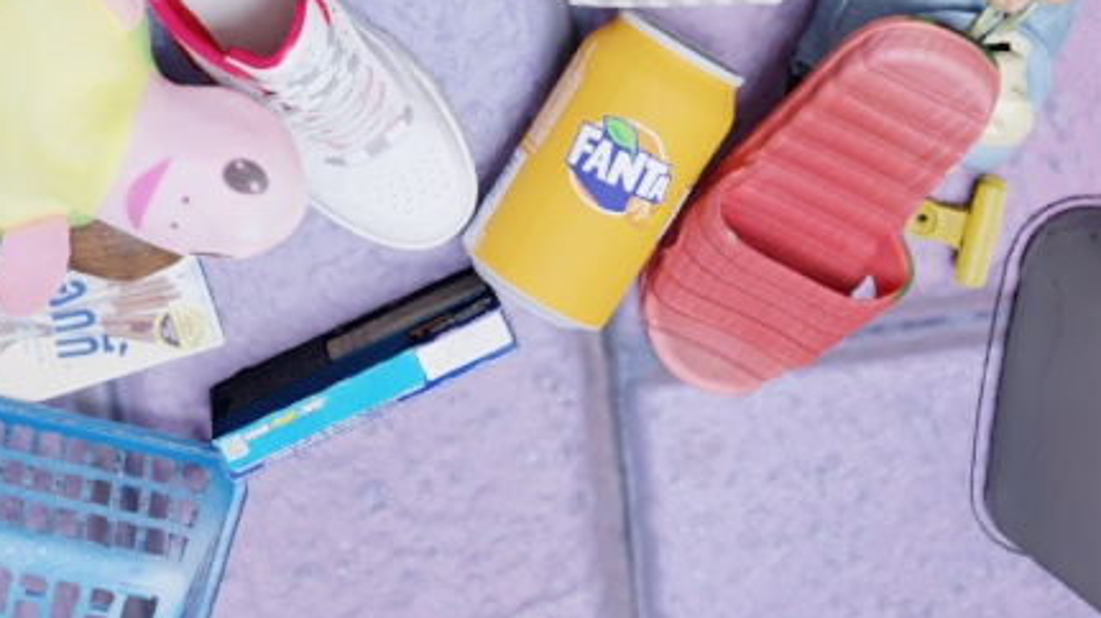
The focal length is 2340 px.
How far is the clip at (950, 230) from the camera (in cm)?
115.3
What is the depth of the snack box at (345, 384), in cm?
111.7
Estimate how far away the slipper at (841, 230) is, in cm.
107.8
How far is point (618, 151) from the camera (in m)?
1.065
